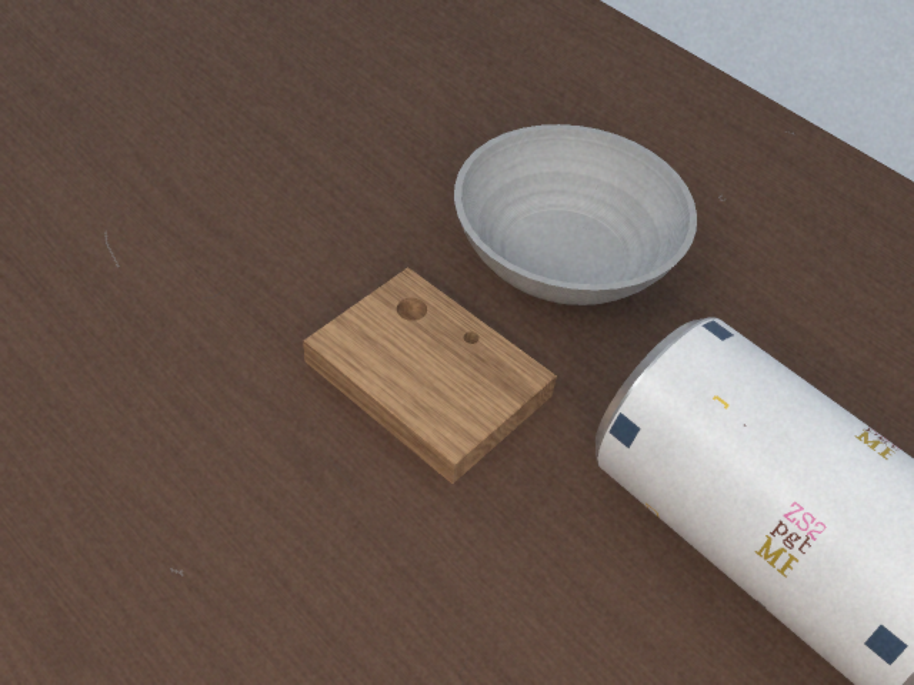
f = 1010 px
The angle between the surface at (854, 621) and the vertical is 22°.
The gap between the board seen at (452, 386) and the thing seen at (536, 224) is 19 millimeters.
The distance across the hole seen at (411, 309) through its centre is 12 millimeters.
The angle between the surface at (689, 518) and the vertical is 1°.
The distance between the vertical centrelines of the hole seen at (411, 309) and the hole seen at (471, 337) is 27 millimeters.
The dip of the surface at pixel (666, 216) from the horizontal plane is 61°.
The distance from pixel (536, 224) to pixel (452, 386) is 107 millimeters.
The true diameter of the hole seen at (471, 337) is 6 millimeters.
